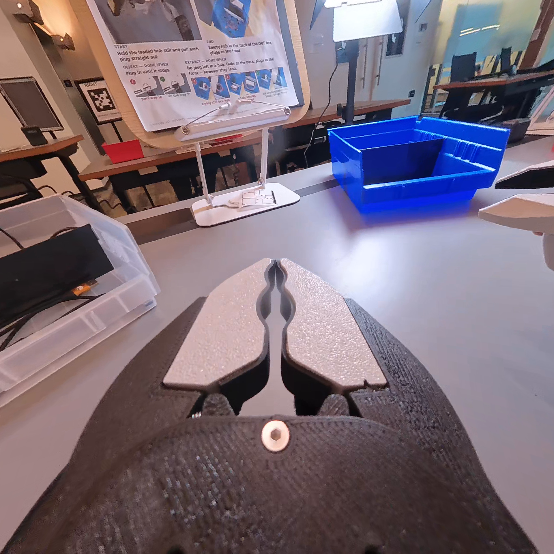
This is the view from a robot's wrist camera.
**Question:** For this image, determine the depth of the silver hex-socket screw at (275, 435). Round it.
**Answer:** 5cm.

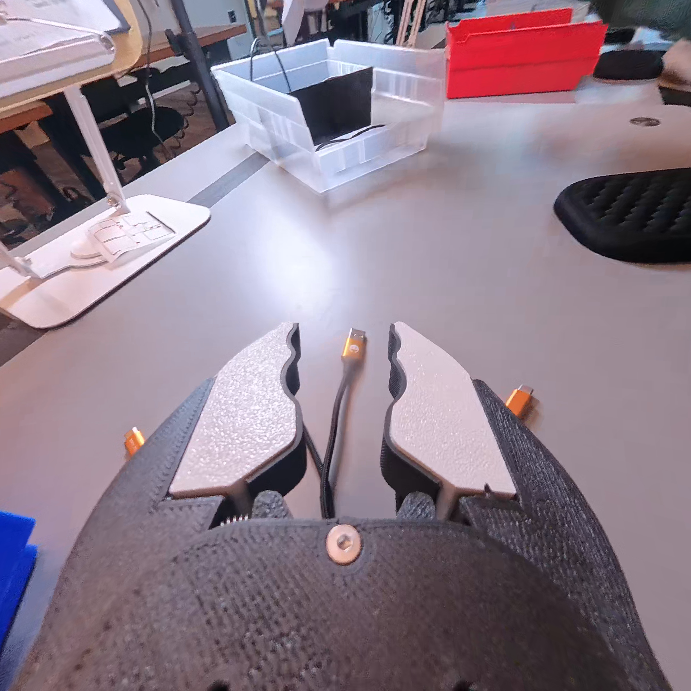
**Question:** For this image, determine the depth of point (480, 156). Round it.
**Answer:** 40cm.

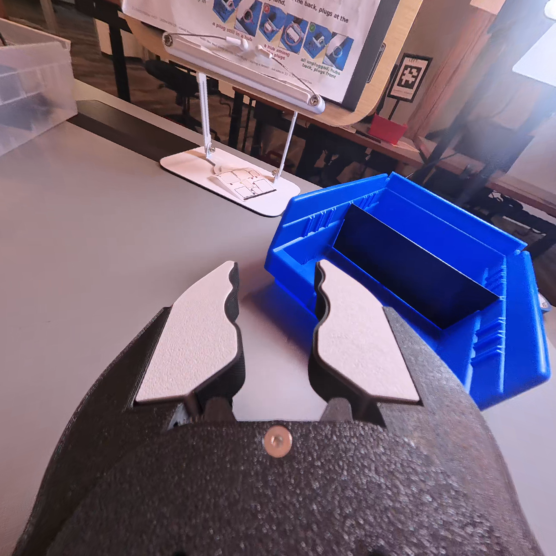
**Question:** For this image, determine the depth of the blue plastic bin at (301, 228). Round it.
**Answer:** 25cm.

